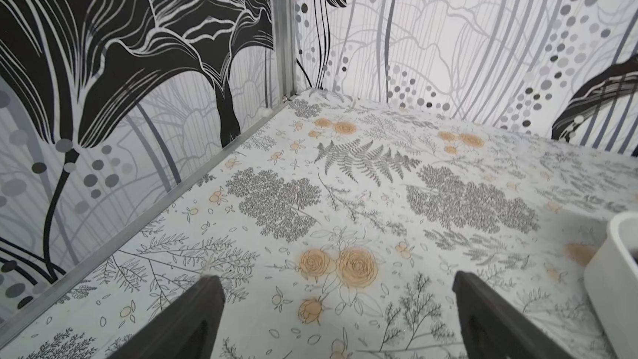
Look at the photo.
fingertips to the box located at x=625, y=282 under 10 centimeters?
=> No
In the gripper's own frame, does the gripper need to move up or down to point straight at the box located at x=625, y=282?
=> Down
